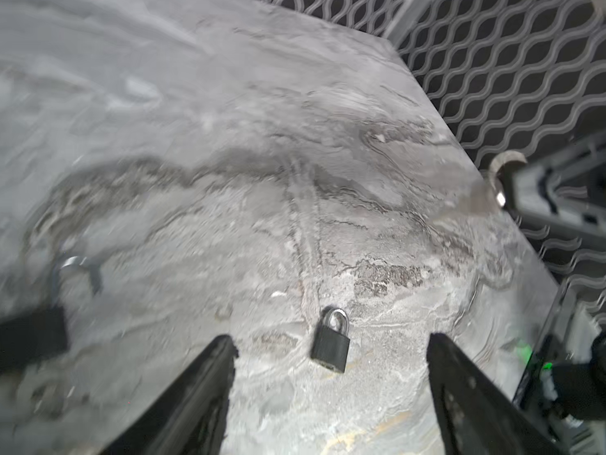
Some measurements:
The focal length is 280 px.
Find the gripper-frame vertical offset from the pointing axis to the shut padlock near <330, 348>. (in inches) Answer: down 5.6in
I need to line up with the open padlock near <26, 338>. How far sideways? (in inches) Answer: left 7.0in
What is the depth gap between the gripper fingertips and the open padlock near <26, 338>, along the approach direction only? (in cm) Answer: roughly 4.9cm
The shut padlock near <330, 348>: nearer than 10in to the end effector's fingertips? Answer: yes
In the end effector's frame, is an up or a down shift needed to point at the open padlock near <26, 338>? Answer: down
